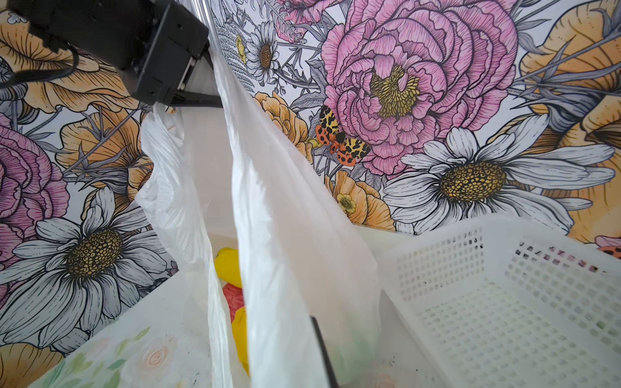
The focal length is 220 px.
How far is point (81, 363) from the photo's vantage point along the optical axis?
1.325 feet

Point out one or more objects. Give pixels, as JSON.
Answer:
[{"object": "yellow fruit", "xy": [230, 265]}]

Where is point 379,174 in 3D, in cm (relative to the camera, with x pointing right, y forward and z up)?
(18.5, 53.4, 7.0)

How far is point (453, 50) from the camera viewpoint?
36.3 centimetres

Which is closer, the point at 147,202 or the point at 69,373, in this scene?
the point at 147,202

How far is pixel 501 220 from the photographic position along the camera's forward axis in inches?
14.12

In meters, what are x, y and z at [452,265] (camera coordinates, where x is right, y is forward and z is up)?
(0.252, 0.370, -0.095)

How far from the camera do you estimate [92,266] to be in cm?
47.9

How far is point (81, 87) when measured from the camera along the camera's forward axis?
432 mm

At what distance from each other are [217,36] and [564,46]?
2.378 feet

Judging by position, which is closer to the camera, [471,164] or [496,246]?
[496,246]

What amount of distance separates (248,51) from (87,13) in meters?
0.530

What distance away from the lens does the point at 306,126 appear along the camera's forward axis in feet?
1.940

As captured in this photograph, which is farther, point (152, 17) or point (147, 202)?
point (147, 202)

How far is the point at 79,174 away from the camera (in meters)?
0.445

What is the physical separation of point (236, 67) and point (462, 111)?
0.577m

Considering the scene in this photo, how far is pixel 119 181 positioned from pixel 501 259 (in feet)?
2.561

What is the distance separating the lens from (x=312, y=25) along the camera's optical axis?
468 millimetres
